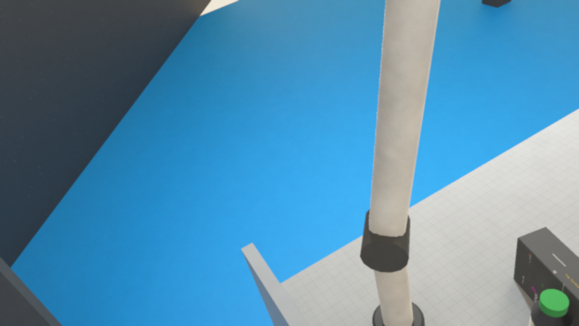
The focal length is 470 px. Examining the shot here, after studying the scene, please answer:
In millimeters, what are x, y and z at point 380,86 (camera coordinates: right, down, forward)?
(80, -68, 417)

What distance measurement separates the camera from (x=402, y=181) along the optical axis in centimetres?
46.7

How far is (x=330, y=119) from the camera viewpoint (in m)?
2.84

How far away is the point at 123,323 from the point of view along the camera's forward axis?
1986mm

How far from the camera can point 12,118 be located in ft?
8.25

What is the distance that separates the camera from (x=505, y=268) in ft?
2.34

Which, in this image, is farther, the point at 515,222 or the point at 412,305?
the point at 515,222

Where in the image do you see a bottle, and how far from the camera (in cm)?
[551, 310], 54.9 cm

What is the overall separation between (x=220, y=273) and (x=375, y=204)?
1685 mm

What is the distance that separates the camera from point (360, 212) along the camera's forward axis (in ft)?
7.14

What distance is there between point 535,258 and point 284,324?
34.4 cm

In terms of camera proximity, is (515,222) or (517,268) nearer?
(517,268)

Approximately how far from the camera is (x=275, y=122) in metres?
2.95

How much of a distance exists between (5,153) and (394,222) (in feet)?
8.27

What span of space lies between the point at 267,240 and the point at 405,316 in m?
1.58

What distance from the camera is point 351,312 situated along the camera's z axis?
71.3 centimetres

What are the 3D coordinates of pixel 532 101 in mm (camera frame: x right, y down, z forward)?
(1303, -331, 2532)

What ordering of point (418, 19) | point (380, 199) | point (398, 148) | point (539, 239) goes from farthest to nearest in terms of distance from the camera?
point (539, 239) > point (380, 199) > point (398, 148) > point (418, 19)
